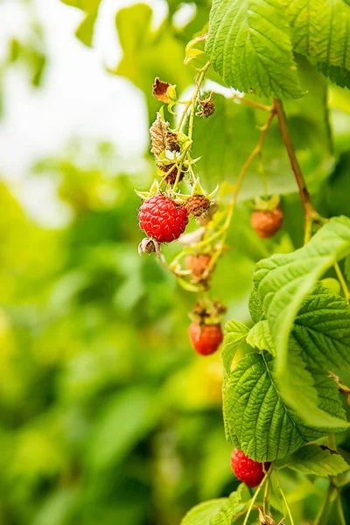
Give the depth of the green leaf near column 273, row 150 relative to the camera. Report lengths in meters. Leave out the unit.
0.408
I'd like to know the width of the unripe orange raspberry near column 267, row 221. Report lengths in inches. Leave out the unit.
0.6
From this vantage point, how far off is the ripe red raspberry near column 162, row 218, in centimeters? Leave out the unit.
30.6
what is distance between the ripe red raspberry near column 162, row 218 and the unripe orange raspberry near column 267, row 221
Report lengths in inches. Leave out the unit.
4.0
